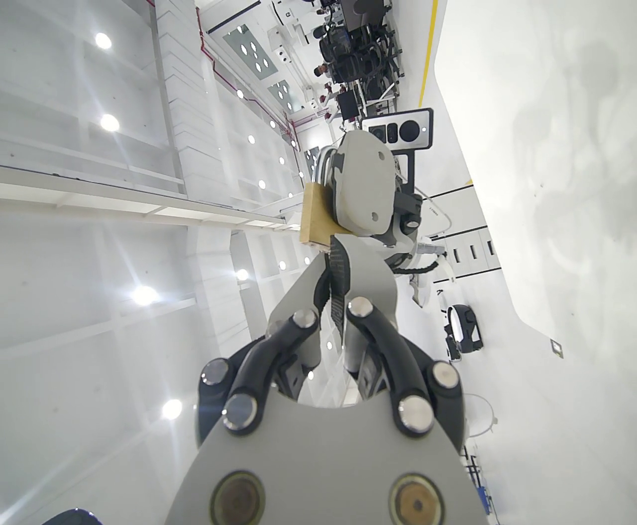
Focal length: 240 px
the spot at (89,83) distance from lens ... 2.6 meters
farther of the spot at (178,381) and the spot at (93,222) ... the spot at (178,381)
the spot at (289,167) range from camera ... 6.4 meters
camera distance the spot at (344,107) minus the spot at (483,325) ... 1.0 meters
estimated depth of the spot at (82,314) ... 2.1 meters
